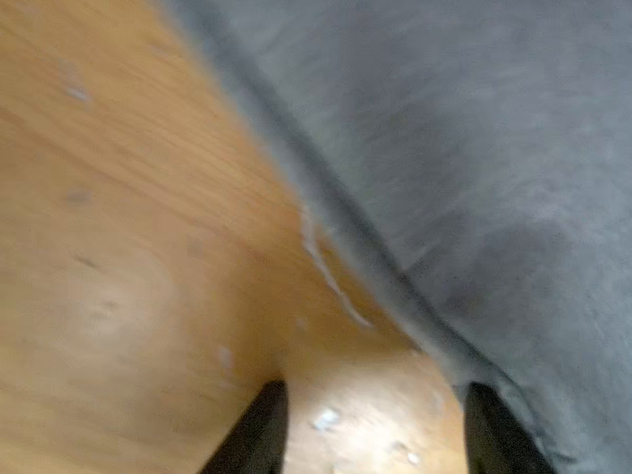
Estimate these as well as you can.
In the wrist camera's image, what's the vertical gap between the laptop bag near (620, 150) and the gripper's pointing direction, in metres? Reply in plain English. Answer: In end-effector coordinates, the vertical delta from the gripper's pointing axis to the laptop bag near (620, 150) is 0.056m up.
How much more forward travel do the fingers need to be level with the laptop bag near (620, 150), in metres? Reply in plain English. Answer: For the fingertips to be even with the laptop bag near (620, 150), the arm must advance 0.022m.
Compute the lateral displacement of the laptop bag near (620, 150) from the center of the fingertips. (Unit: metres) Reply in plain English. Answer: The side offset from the fingertips to the laptop bag near (620, 150) works out to 0.066m right.
